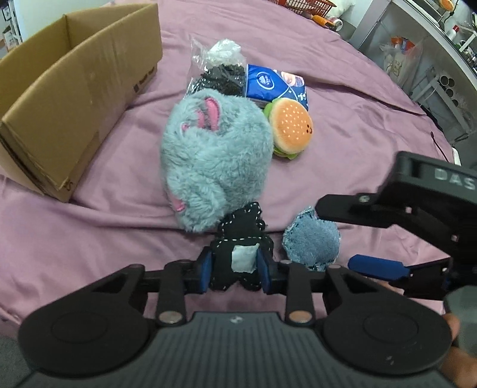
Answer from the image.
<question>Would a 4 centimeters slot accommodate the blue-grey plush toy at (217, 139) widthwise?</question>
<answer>no</answer>
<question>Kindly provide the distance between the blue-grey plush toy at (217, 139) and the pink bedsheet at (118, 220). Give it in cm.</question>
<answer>about 8.9 centimeters</answer>
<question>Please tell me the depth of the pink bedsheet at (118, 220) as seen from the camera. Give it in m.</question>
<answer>about 0.141 meters</answer>
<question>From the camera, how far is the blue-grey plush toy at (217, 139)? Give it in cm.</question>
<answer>about 12.8 centimeters</answer>
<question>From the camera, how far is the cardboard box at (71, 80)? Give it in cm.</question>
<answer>about 9.9 centimeters</answer>
